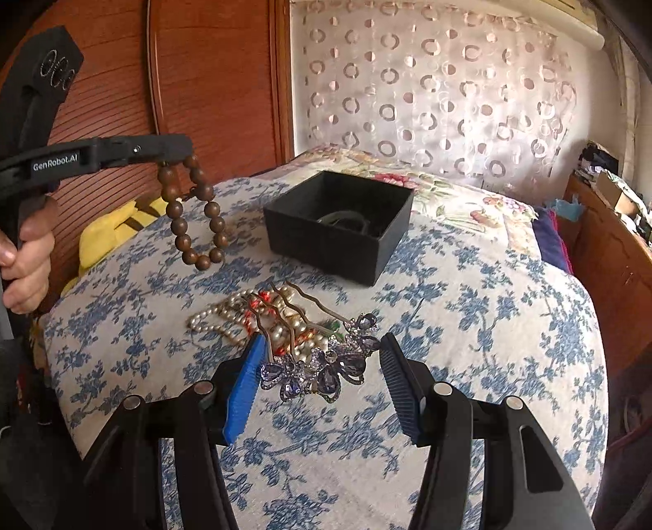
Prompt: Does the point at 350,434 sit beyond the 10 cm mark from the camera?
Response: Yes.

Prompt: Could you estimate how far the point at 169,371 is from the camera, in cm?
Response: Somewhere near 17.2 cm.

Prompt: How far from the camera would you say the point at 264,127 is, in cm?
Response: The depth is 119.4 cm.

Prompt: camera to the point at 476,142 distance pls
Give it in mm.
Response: I'd say 1566 mm.

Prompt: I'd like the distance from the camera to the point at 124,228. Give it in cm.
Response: Its depth is about 52.7 cm.

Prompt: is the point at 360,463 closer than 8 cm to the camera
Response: No.

